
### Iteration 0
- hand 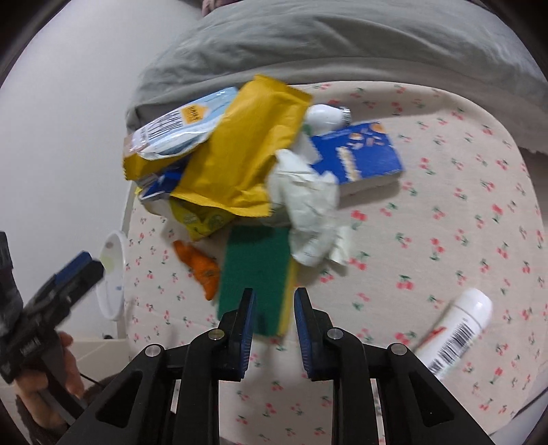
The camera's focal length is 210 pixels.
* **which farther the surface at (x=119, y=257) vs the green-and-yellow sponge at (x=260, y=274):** the surface at (x=119, y=257)

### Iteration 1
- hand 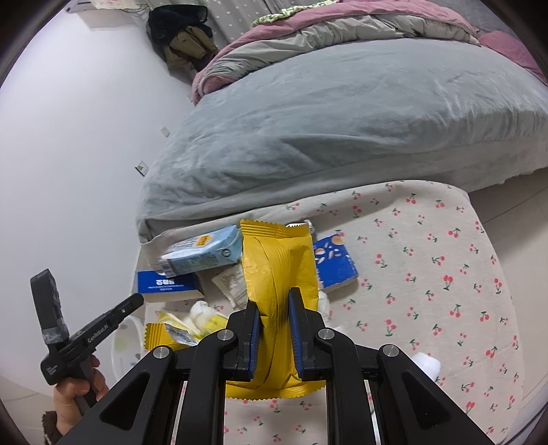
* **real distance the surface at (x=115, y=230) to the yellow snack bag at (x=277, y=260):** 101.8 centimeters
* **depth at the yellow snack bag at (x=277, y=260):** 12.7 centimeters
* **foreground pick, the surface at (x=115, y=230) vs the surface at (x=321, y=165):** the surface at (x=321, y=165)
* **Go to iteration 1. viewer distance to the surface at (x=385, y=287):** 21.0 centimeters
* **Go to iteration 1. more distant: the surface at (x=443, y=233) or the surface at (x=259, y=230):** the surface at (x=443, y=233)
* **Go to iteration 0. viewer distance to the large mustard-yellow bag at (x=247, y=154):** 14.0 centimeters
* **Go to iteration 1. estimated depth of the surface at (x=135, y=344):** 42.7 centimeters
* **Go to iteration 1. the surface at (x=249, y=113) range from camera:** 32.3 centimeters
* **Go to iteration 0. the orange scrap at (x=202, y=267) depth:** 20.3 centimeters
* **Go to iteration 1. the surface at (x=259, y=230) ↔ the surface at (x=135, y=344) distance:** 55.0 centimeters
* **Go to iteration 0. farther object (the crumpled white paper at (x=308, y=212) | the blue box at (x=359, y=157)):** the blue box
